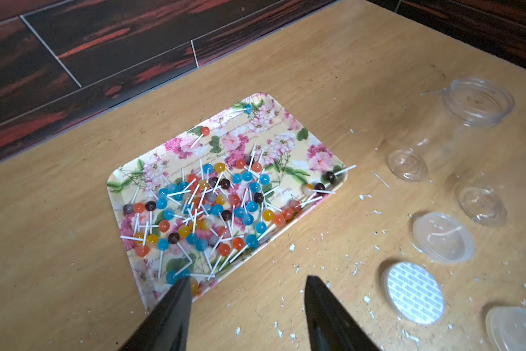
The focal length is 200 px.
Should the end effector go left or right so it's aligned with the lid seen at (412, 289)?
right

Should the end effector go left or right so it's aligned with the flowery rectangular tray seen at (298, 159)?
right

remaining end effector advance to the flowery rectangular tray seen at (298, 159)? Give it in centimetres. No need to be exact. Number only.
22

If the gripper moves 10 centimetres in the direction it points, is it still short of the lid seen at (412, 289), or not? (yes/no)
No.

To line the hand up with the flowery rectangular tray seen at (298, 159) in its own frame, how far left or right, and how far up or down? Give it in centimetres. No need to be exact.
right 8, then down 3

